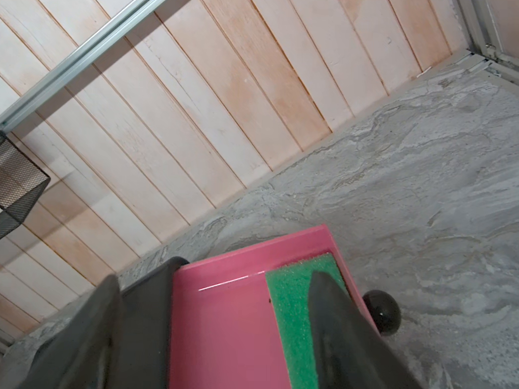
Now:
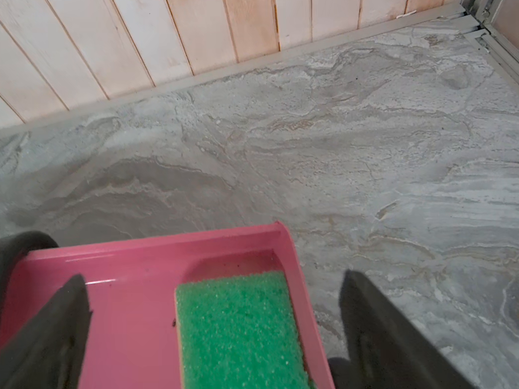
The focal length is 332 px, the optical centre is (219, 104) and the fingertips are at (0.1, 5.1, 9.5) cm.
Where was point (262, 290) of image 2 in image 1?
[318, 265]
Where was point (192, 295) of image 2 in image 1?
[274, 275]
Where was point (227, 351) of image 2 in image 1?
[300, 299]
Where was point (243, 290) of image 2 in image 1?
[306, 267]
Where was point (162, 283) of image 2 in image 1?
[258, 281]
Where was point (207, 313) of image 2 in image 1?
[285, 283]
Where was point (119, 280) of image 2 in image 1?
[232, 281]
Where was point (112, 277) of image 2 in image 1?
[227, 280]
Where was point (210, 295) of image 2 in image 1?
[285, 273]
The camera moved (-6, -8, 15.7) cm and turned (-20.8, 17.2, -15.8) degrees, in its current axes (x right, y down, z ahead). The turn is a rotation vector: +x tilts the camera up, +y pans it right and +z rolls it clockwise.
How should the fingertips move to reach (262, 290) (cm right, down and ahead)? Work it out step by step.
In image 1: (318, 265)
Lens distortion: small
Corrected for the turn = (318, 265) rotated by (20.8, -17.2, 15.8) degrees = (185, 137)
Shift in y = 137 − 290 = -153 px
Pixels from centre = 137 − 104 = 33 px
Depth = (focal length × move down − pixels from centre × move ahead) / shift = (332 × (-8) − 33 × 15.7) / (-153) = (-2656 − 518.1) / (-153) = -3174.1 / (-153) = 20.7 cm
Right of the camera ≈ 2.7 cm
Down from the camera ≈ 10.8 cm
Offset = (right, down, depth) − fingertips = (2.7, 10.8, 20.7) − (0.1, 5.1, 9.5) = (2.6, 5.7, 11.2) cm
Would the fingertips close on that exact spot? no
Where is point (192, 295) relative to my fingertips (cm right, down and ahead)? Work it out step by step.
In image 1: (274, 275)
Lens distortion: small
Corrected for the turn = (274, 275) rotated by (20.8, -17.2, 15.8) degrees = (145, 138)
Shift in y = 138 − 295 = -157 px
Pixels from centre = 138 − 104 = 34 px
Depth = (focal length × move down − pixels from centre × move ahead) / shift = (332 × (-8) − 34 × 15.7) / (-157) = (-2656 − 533.8) / (-157) = -3189.8 / (-157) = 20.3 cm
Right of the camera ≈ -1.6 cm
Down from the camera ≈ 10.9 cm
Offset = (right, down, depth) − fingertips = (-1.6, 10.9, 20.3) − (0.1, 5.1, 9.5) = (-1.7, 5.8, 10.8) cm
Would the fingertips close on that exact spot? no
